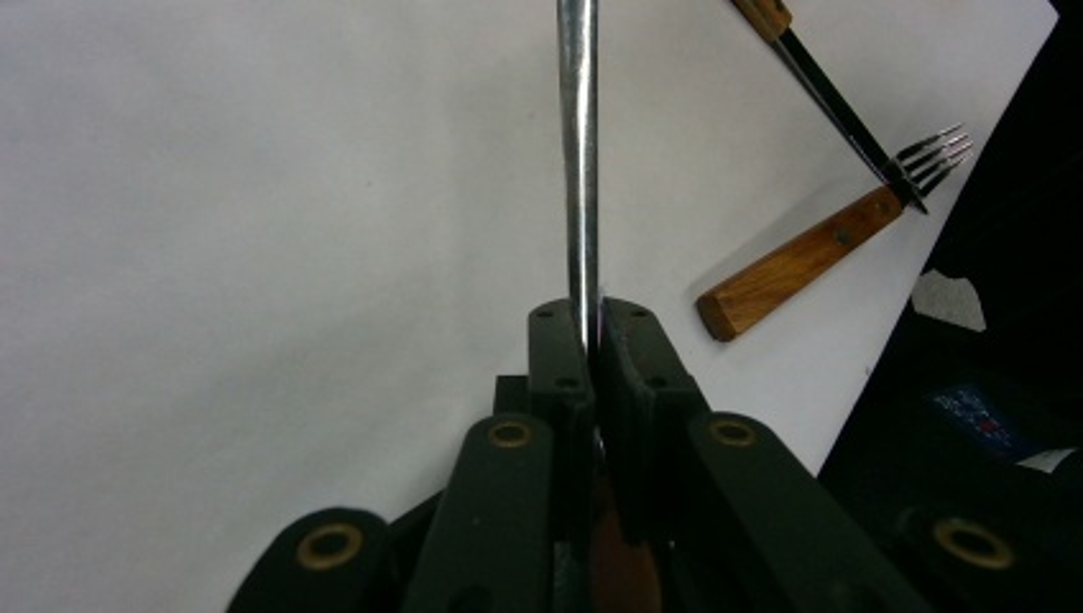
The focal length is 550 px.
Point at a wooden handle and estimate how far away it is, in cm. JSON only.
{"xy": [754, 292], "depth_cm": 16.9}
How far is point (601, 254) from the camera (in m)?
0.160
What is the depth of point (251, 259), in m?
0.118
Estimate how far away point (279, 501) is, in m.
0.108
